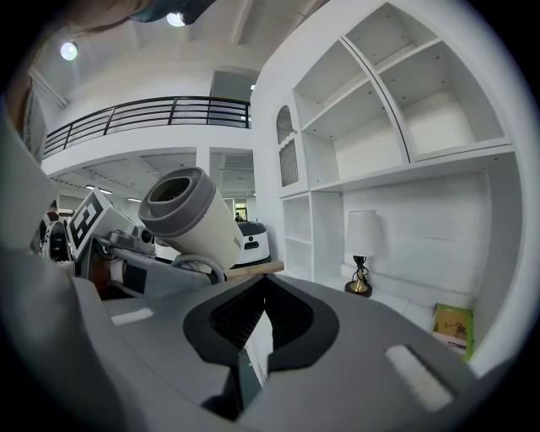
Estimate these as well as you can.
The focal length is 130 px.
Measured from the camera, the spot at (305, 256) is 0.88 m away.
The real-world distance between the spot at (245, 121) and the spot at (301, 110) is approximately 2.34 m.
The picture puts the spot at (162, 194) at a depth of 0.10 m.
